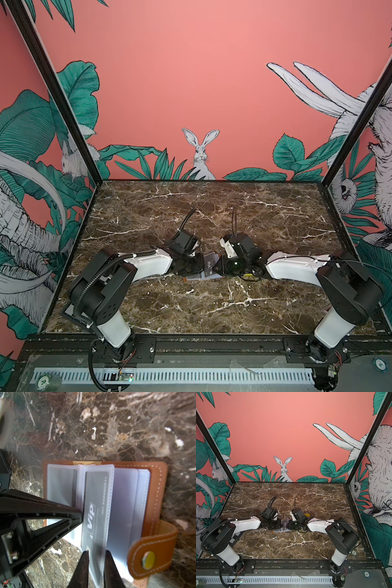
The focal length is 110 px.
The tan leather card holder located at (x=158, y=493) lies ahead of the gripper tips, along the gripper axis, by 0.4 inches.
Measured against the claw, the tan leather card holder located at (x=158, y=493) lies right.
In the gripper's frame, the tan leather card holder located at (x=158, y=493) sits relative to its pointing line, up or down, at 2.0 inches up.
